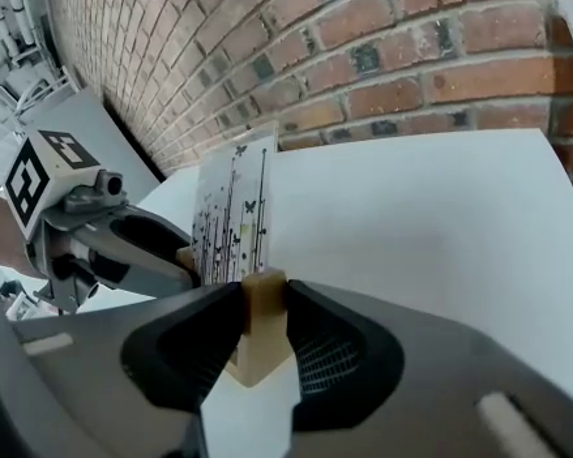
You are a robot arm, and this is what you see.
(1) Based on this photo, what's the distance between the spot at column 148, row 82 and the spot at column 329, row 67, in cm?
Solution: 65.9 cm.
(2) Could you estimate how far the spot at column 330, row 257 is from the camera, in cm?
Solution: 17.7 cm.
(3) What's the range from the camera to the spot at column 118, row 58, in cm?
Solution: 42.1 cm.
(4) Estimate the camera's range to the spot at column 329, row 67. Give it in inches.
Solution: 9.0 in.
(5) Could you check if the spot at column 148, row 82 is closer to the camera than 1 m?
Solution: Yes.
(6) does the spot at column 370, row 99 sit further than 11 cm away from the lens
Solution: Yes.
